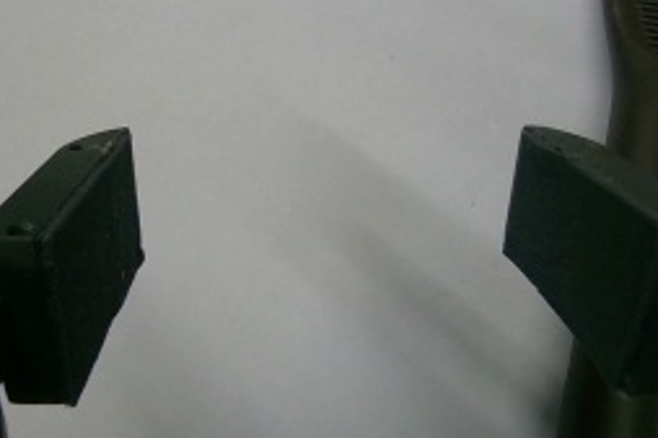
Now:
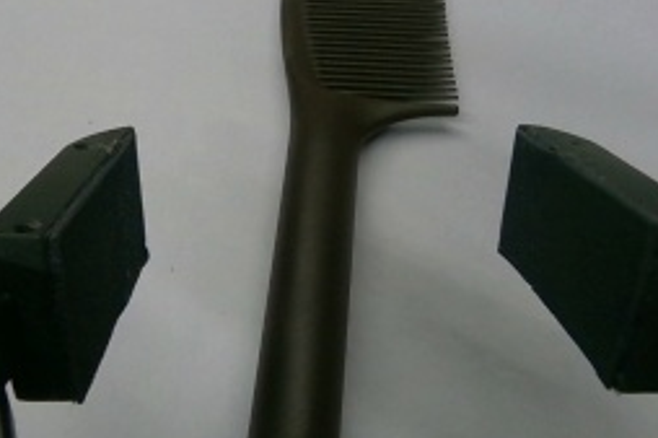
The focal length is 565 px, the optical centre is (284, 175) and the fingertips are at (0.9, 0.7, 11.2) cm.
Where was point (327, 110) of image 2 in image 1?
out of view
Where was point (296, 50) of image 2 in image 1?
[623, 13]
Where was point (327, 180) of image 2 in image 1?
out of view
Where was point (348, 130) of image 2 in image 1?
out of view
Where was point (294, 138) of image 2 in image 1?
[617, 102]
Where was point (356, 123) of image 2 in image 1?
out of view
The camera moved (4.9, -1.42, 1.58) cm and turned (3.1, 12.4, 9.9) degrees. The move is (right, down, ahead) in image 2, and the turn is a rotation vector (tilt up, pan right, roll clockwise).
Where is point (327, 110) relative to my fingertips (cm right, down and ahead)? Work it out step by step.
Match in image 1: out of view, so can't triangulate
Depth ≈ 15.2 cm
Right of the camera = (x - centre x) * depth / focal length = (327 - 284) * 15.2 / 565 = 1.2 cm
Down from the camera = (y - centre y) * depth / focal length = (110 - 175) * 15.2 / 565 = -1.7 cm
Offset = (right, down, depth) - fingertips = (1.2, -1.7, 15.2) - (0.9, 0.7, 11.2) = (0.3, -2.4, 4.0) cm
Between the fingers? no
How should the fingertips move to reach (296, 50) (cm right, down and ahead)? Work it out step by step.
Match in image 1: (623, 13)
Lens distortion: small
Corrected for the turn = (623, 13) rotated by (-3.1, -12.4, -9.9) degrees = (445, 19)
Shift in x = 445 - 296 = 149 px
Pixels from centre = 445 - 284 = 161 px
Depth = (focal length * move right - pixels from centre * move ahead) / shift = (565 * 4.9 - 161 * 1.58) / 149 = (2768.5 - 254.38) / 149 = 2514.12 / 149 = 16.9 cm
Right of the camera = (x - centre x) * depth / focal length = (296 - 284) * 16.9 / 565 = 0.4 cm
Down from the camera = (y - centre y) * depth / focal length = (50 - 175) * 16.9 / 565 = -3.7 cm
Offset = (right, down, depth) - fingertips = (0.4, -3.7, 16.9) - (0.9, 0.7, 11.2) = (-0.5, -4.4, 5.7) cm
Between the fingers? no
